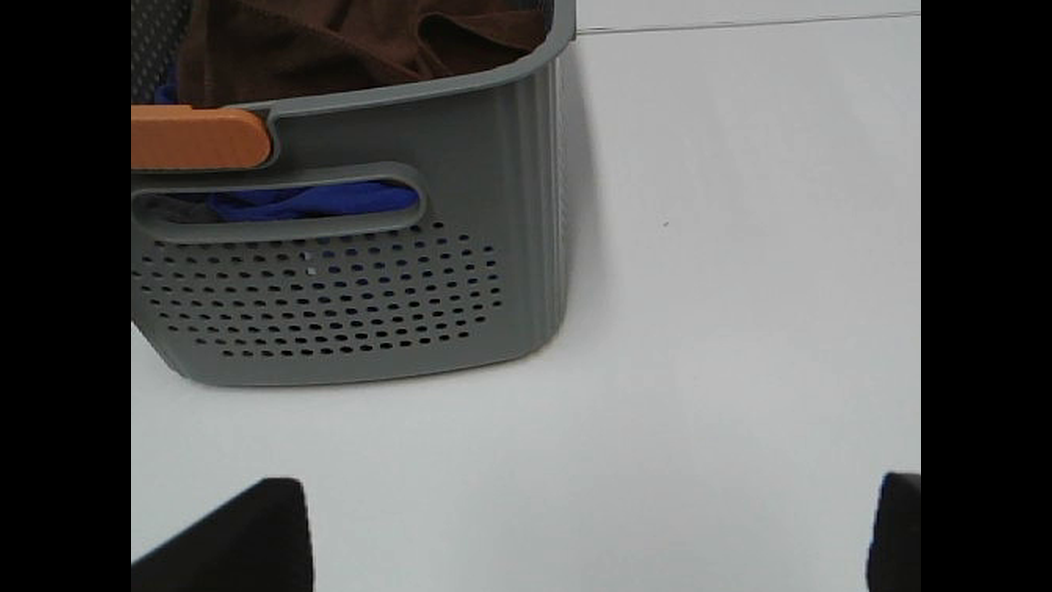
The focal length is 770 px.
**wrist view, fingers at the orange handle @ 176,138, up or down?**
up

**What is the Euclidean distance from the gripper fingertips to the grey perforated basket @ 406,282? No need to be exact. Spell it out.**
twenty-seven centimetres

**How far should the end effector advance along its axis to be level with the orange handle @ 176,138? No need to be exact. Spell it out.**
nineteen centimetres

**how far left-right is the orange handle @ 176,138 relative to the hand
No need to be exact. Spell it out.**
fifteen centimetres to the left

